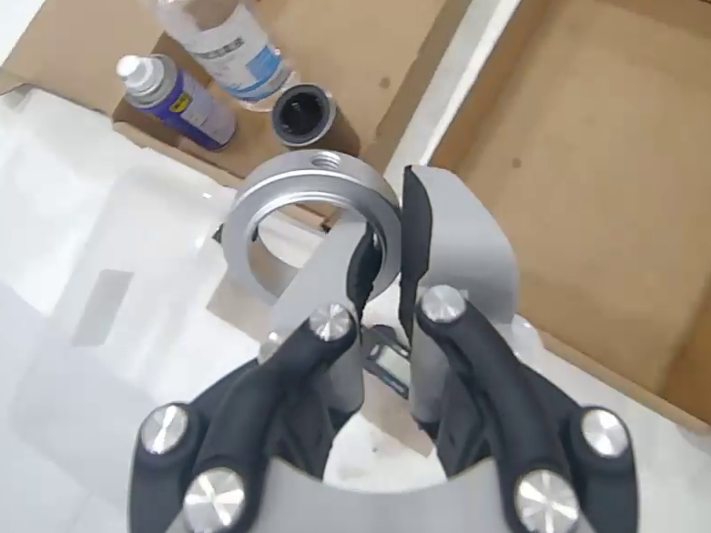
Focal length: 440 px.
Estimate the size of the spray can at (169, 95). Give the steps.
Physical size: about 10.8 cm
Opposite edges: (120, 58), (228, 140)
Size in the image = sqrt((228 - 120)^2 + (140 - 58)^2) = 136 px
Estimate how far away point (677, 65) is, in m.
0.340
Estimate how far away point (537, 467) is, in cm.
6.1
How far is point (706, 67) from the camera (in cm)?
33.5
